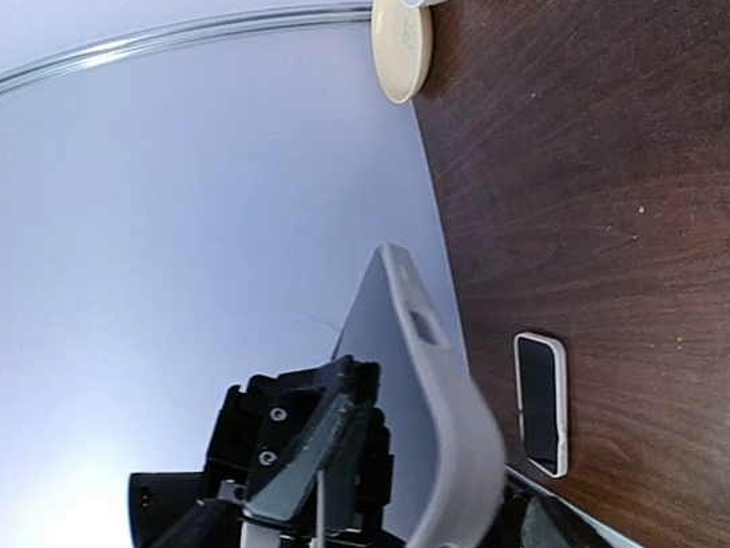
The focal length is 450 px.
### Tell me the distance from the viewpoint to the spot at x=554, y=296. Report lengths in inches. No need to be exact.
That's 16 in.

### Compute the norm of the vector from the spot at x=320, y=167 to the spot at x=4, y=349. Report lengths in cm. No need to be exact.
Roughly 57 cm.

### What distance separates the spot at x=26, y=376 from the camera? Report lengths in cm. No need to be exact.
Estimated at 54 cm.

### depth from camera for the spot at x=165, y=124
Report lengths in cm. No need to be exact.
62 cm, roughly.

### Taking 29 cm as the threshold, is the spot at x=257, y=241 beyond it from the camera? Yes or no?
Yes

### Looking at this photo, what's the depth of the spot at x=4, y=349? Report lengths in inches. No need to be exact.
Maybe 21 in.

